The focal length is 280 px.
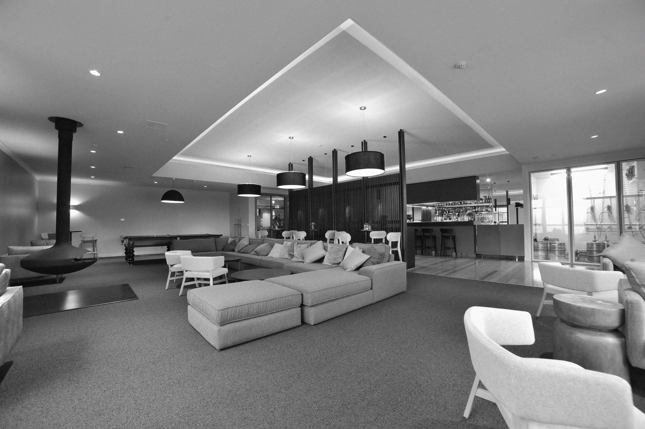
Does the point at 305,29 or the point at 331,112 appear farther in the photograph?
the point at 331,112

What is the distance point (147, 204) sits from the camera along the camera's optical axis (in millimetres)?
12078

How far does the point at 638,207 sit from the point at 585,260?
5.65 feet

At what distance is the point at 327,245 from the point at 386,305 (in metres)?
1.92

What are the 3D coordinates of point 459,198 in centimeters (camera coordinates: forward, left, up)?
(957, -465, 55)

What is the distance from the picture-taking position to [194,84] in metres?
3.41

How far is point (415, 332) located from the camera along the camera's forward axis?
9.93ft

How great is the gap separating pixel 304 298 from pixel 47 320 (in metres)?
3.25

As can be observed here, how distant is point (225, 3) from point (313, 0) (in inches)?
26.9

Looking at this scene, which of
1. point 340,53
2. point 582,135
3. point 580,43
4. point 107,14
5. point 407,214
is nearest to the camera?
point 107,14

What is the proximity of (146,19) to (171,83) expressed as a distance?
3.57 ft

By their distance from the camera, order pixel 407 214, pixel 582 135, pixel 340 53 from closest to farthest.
pixel 340 53 → pixel 582 135 → pixel 407 214

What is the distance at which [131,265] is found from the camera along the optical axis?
27.7ft

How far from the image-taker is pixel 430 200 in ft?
33.9

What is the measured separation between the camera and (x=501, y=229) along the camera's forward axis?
917cm

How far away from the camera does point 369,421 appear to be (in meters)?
1.66

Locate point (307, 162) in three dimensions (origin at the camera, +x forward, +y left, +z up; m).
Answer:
(10.34, 0.55, 1.93)

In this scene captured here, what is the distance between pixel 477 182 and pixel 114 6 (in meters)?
9.89

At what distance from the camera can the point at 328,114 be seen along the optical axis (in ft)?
18.9

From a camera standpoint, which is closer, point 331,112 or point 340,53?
point 340,53

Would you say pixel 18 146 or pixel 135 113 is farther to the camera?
pixel 18 146

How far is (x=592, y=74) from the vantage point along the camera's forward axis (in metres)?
3.31

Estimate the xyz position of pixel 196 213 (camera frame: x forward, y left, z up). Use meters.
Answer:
(13.22, 5.91, 0.03)
